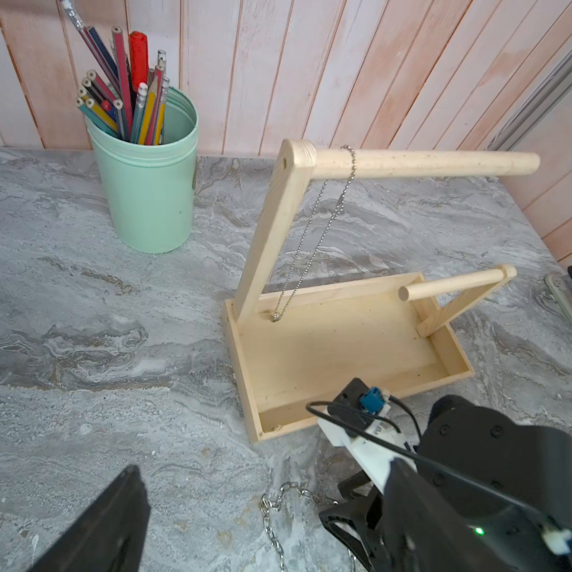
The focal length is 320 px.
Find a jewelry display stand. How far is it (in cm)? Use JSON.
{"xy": [369, 328], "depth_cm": 44.5}
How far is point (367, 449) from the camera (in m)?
0.24
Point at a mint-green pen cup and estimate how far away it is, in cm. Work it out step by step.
Location: (147, 173)
Endpoints: (102, 186), (195, 163)
Size in the image = √((195 − 102)² + (186 − 163)²) = 96 px
True size ≈ 10.5 cm
Distance = focal length × true size ÷ size in the image = 320 × 10.5 ÷ 96 = 35.0 cm
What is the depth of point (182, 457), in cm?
32.5
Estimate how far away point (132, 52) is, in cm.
23.4
